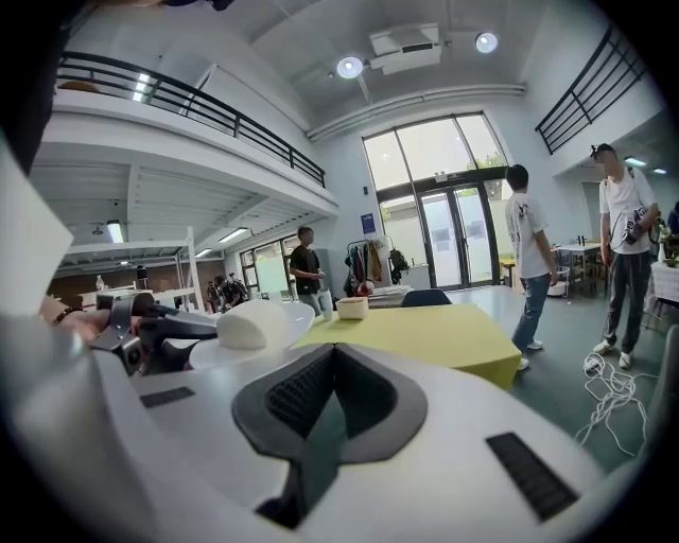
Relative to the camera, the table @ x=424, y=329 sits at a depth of 75.3 centimetres.
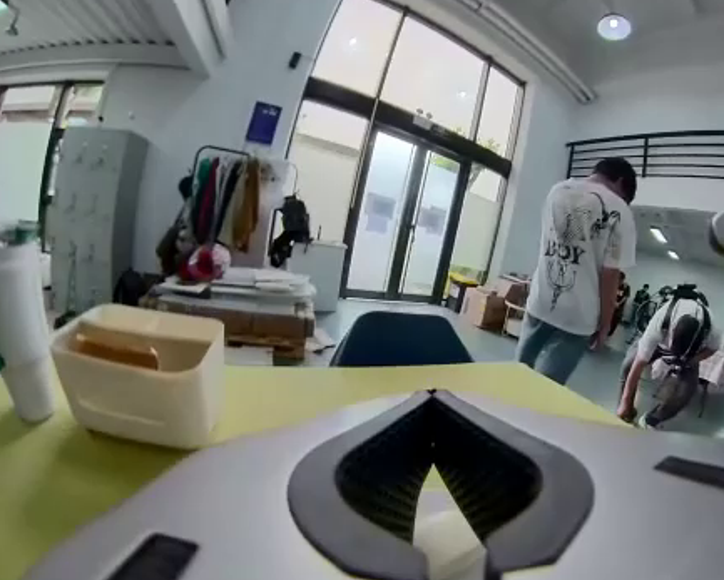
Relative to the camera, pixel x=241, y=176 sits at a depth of 218.1 centimetres.
